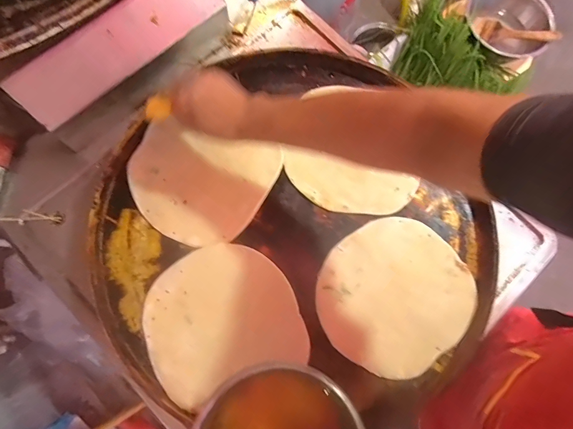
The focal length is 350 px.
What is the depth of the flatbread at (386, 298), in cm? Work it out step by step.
Edge pixels: (333, 347), (450, 245)
True size: about 22.5 cm
Size in pixels = sqrt((450 - 333)^2 + (347 - 245)^2) = 155 px
Distance from the camera = focal length * true size / size in pixels = 350 * 22.5 / 155 = 50.8 cm
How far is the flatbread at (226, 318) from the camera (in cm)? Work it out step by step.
Edge pixels: (148, 357), (293, 291)
True size: about 22.2 cm
Size in pixels = sqrt((293 - 148)^2 + (357 - 291)^2) = 159 px
Distance from the camera = focal length * true size / size in pixels = 350 * 22.2 / 159 = 48.9 cm
